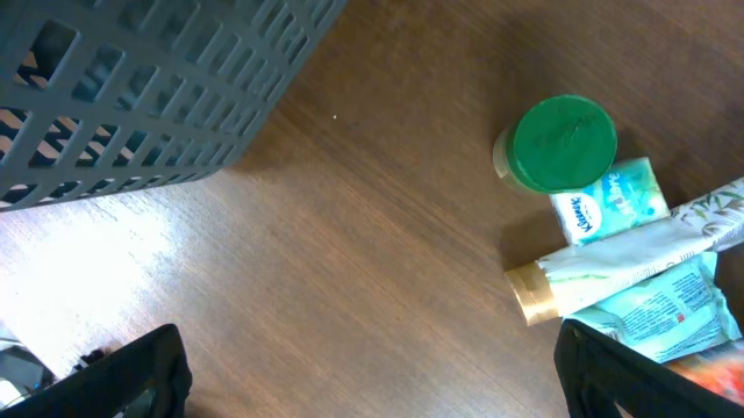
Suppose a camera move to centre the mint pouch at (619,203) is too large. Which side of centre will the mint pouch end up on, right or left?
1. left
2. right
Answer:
1
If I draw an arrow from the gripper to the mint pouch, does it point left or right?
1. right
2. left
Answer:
1
